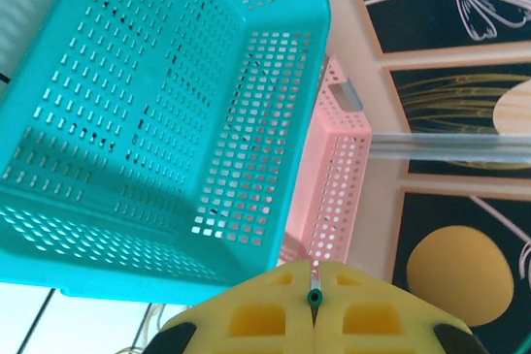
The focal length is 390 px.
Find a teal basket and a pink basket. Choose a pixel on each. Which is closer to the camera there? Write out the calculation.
Teal basket: at (156, 105), depth ~ 36.4 cm
Pink basket: at (328, 186), depth ~ 65.8 cm
Comparison: 36.4 < 65.8
Closer: teal basket
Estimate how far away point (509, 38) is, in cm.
54.4
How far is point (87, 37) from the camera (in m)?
0.303
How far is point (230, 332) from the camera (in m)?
0.067
